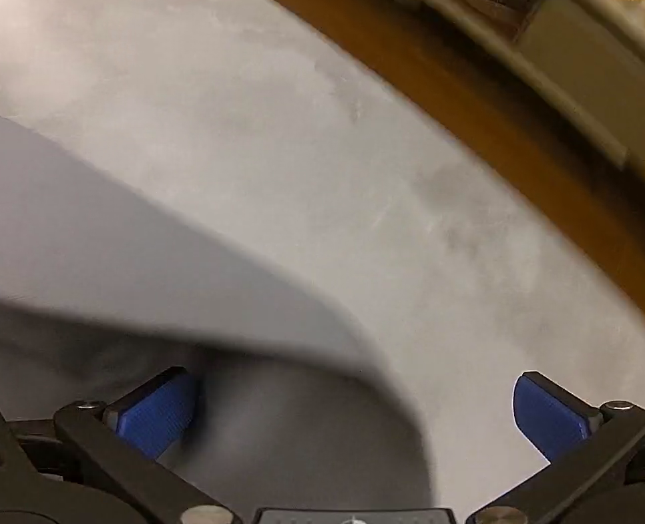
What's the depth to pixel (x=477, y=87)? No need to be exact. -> Pixel (x=477, y=87) sits about 1.3 m away.
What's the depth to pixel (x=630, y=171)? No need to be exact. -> Pixel (x=630, y=171) sits about 1.2 m away.
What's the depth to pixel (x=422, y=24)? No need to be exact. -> Pixel (x=422, y=24) sits about 1.4 m away.
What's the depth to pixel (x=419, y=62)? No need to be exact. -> Pixel (x=419, y=62) sits about 1.3 m away.
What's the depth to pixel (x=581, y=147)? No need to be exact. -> Pixel (x=581, y=147) sits about 1.3 m away.
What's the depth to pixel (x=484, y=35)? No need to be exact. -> Pixel (x=484, y=35) sits about 1.2 m away.
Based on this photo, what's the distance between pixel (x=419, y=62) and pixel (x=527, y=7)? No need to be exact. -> approx 0.4 m
